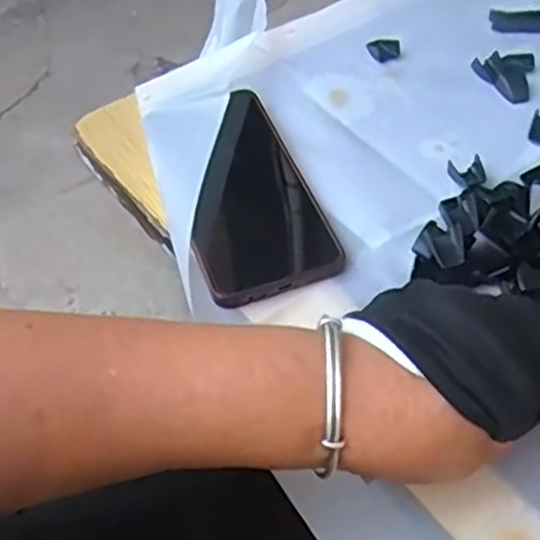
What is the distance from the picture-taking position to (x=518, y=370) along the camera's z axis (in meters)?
0.295

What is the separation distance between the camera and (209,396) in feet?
0.925

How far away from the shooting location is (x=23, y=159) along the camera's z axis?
1.140 metres

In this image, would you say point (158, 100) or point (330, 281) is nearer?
point (330, 281)

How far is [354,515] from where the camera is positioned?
13.57 inches

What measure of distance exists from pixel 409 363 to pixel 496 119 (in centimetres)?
26.0

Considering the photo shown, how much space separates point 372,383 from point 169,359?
0.079m

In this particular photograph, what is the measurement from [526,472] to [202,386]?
15.9 cm

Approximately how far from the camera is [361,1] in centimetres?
58.9

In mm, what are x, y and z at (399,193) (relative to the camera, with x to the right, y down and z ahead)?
(79, -47, 452)

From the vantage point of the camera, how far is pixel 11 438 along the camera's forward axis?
0.274m

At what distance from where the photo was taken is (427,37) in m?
0.551

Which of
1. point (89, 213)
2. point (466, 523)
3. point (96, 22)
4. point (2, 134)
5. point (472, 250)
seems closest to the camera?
point (466, 523)

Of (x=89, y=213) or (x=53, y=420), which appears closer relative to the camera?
(x=53, y=420)

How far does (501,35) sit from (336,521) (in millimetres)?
384

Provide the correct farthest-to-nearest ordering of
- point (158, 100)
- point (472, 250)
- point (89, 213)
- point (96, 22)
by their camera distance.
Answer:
point (96, 22) → point (89, 213) → point (158, 100) → point (472, 250)

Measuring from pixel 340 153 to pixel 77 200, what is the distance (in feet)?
2.248

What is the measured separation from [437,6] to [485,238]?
0.861ft

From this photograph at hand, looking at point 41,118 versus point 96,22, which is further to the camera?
point 96,22

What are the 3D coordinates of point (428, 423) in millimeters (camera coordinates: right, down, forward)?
(61, 59, 287)

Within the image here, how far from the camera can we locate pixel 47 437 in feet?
0.912

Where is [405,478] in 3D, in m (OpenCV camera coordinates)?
(0.055, 0.084, 0.303)

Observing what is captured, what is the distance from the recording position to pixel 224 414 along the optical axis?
0.281 meters
